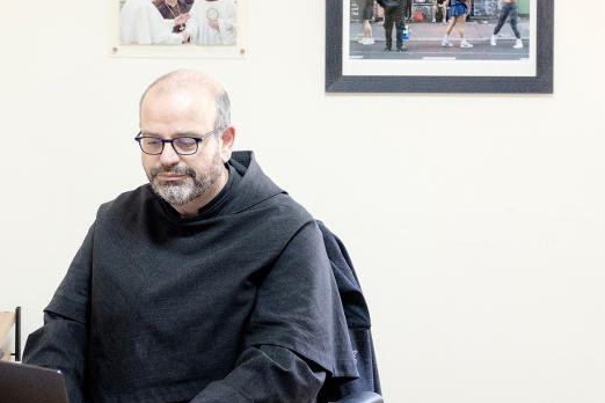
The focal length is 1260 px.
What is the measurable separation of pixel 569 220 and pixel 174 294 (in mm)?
1509

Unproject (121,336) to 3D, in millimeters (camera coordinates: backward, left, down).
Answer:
(-2616, 377, 282)

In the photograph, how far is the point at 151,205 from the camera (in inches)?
107

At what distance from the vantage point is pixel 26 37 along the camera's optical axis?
3487 millimetres

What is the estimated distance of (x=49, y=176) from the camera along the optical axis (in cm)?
355

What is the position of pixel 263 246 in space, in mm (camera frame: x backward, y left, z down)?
(-2582, 80, 90)

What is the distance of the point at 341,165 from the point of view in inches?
142

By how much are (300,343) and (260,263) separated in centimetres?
21

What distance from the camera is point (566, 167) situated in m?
3.68

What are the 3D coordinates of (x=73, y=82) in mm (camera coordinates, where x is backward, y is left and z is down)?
(-3516, 648, -336)

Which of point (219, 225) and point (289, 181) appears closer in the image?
point (219, 225)

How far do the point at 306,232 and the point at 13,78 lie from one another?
4.26 feet

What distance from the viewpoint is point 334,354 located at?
2.55m

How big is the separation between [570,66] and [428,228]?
1.99ft

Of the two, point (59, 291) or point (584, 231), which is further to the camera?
point (584, 231)

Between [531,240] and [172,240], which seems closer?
[172,240]

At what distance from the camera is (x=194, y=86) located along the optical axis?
8.45ft

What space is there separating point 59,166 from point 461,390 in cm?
132

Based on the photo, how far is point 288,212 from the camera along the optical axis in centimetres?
262

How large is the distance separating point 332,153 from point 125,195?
3.14 ft

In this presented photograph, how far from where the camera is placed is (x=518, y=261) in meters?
3.71
